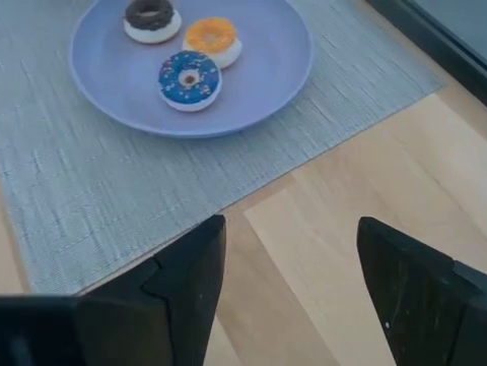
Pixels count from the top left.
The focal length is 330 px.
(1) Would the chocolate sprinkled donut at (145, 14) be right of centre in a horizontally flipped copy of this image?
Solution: yes
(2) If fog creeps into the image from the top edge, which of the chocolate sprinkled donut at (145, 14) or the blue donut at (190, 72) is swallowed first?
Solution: the chocolate sprinkled donut
